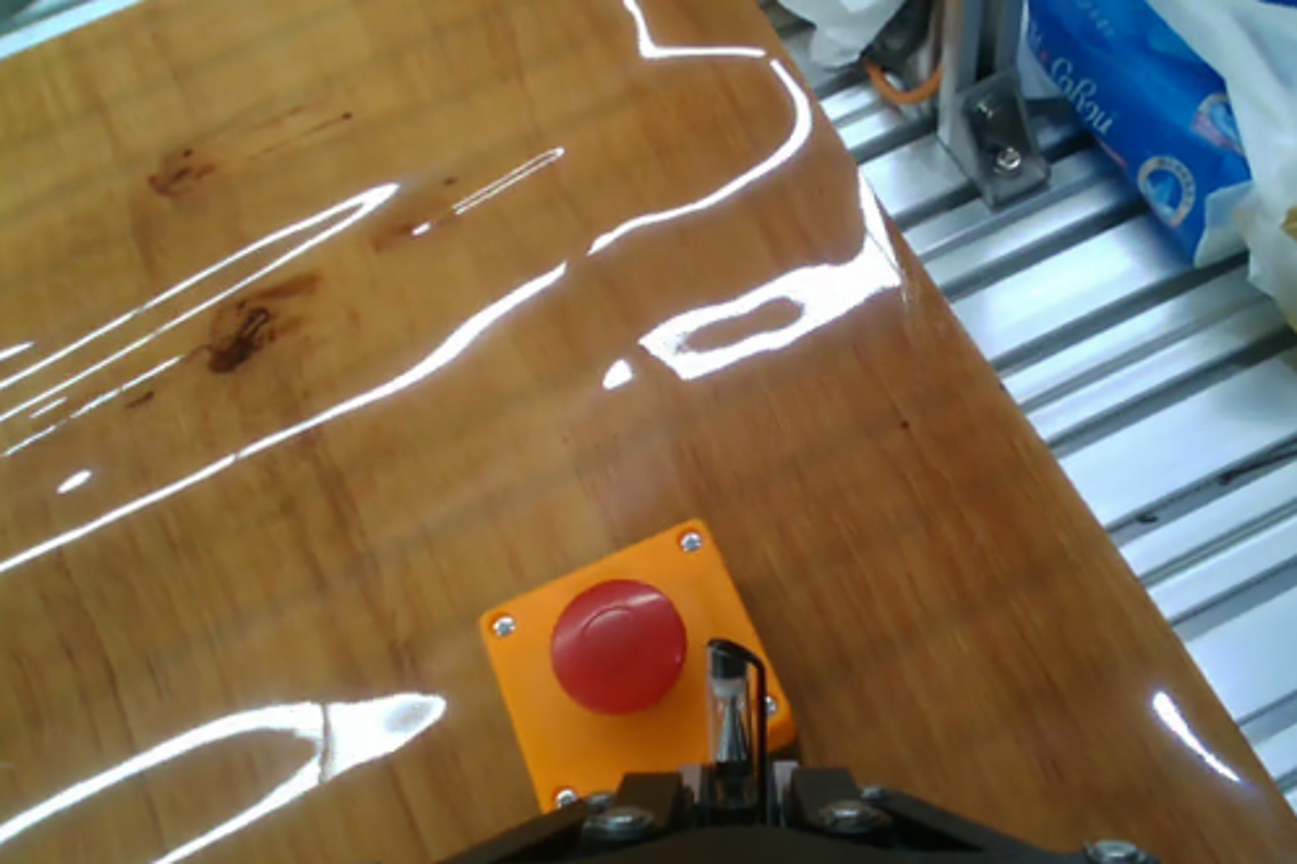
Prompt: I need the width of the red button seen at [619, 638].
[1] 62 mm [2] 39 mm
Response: 2

